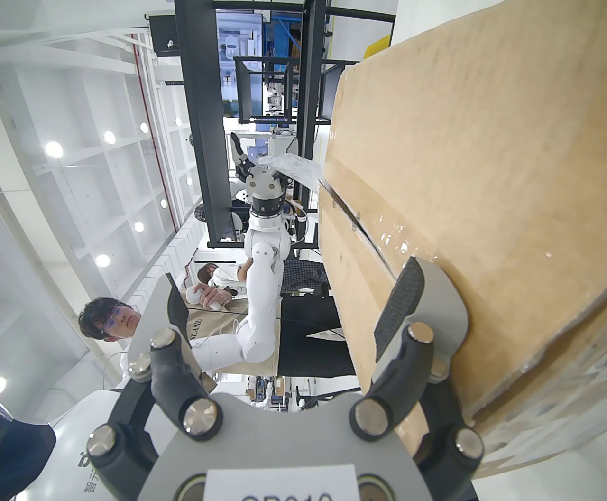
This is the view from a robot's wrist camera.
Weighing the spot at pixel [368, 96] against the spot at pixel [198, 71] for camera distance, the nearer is the spot at pixel [368, 96].
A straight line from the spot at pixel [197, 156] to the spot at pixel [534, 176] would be 74.5cm long.
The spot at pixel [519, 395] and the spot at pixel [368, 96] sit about 19.4cm from each other.
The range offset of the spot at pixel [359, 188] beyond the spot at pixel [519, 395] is 12.1cm.
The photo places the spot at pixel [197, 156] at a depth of 65.5cm.
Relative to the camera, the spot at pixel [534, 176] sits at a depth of 5.6cm.
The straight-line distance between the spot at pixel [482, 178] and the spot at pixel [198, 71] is 79.6cm.
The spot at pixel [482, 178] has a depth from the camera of 7.4cm.
